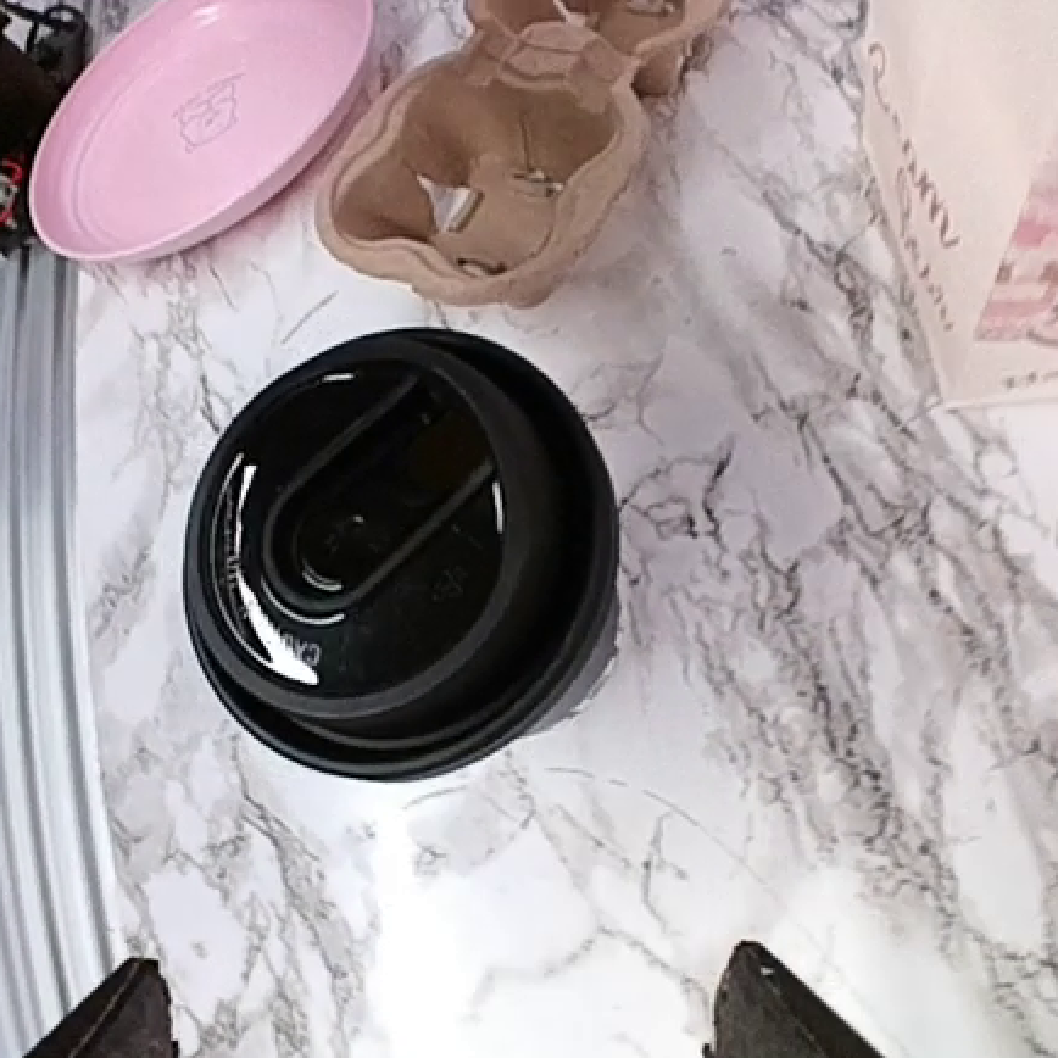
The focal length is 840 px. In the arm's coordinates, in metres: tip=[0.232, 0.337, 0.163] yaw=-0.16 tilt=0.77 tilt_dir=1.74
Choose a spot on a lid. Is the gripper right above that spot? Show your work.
Lid: at (371, 564)
Spot straight below the gripper: (597, 883)
Gap right in the picture ≈ -0.022 m
Gap up in the picture ≈ 0.065 m
Picture right, in the arm's axes = (cos(yaw), sin(yaw)) = (cos(-0.16), sin(-0.16)) = (0.987, -0.159)
Picture up, in the arm's axes = (-sin(yaw), cos(yaw)) = (0.159, 0.987)
Move = gap right × picture right + gap up × picture up = -0.022 × (0.987, -0.159) + 0.065 × (0.159, 0.987) = (-0.011, 0.068) m
New position = tip + move = (0.232, 0.337) + (-0.011, 0.068) = (0.221, 0.405) m
Length of the move = √((-0.011)² + 0.068²) = 0.069 m
Lined up (within 0.02 m)? 0.069 ≥ 0.02, so no
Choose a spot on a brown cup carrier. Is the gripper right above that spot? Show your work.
Brown cup carrier: at (486, 169)
Spot straight below the gripper: (597, 883)
Gap right in the picture ≈ -0.024 m
Gap up in the picture ≈ 0.255 m
Picture right, in the arm's axes = (cos(yaw), sin(yaw)) = (cos(-0.16), sin(-0.16)) = (0.987, -0.159)
Picture up, in the arm's axes = (-sin(yaw), cos(yaw)) = (0.159, 0.987)
Move = gap right × picture right + gap up × picture up = -0.024 × (0.987, -0.159) + 0.255 × (0.159, 0.987) = (0.017, 0.256) m
New position = tip + move = (0.232, 0.337) + (0.017, 0.256) = (0.249, 0.593) m
Length of the move = √(0.017² + 0.256²) = 0.257 m
Lined up (within 0.02 m)? 0.257 ≥ 0.02, so no
